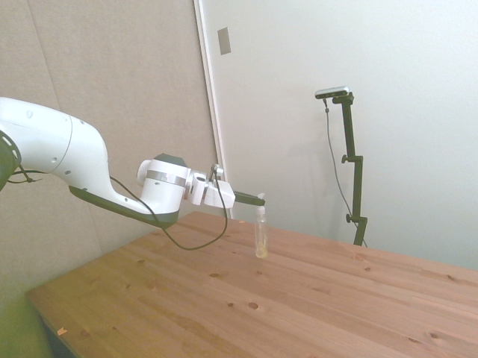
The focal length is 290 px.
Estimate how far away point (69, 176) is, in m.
0.519
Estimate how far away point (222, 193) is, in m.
0.735
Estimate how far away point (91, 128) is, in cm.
53.2
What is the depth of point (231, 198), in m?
0.742
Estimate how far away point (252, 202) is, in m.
0.836
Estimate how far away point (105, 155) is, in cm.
54.7
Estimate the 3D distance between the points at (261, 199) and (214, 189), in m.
0.168
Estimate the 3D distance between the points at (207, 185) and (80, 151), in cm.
31.6
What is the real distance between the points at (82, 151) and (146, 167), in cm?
23.3
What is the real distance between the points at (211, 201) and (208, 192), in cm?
2.4
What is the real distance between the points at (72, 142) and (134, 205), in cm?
18.9
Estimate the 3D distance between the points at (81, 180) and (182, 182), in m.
0.231
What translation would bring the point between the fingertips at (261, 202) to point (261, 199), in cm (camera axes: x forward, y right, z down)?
-1.1, -0.1, -0.9
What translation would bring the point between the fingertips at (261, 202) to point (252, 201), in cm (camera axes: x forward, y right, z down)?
-1.7, -2.7, -0.3
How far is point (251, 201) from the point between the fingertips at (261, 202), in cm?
3.6
